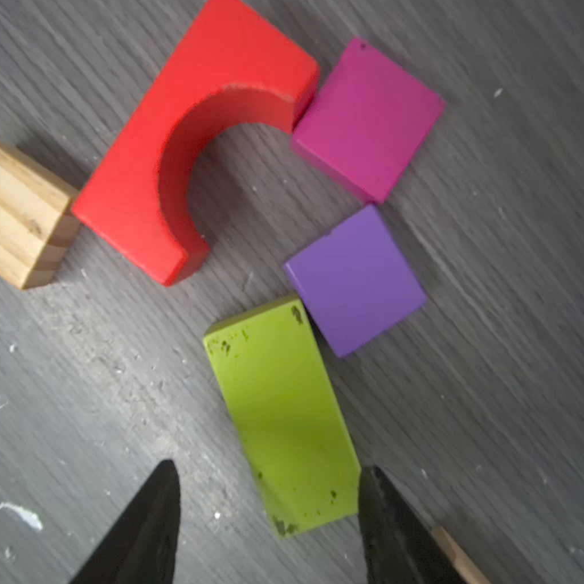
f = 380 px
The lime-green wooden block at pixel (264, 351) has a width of 0.03 m.
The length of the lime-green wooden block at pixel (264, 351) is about 0.06 m.
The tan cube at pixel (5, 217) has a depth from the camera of 0.11 m.
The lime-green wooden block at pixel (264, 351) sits 0.11 m from the camera.
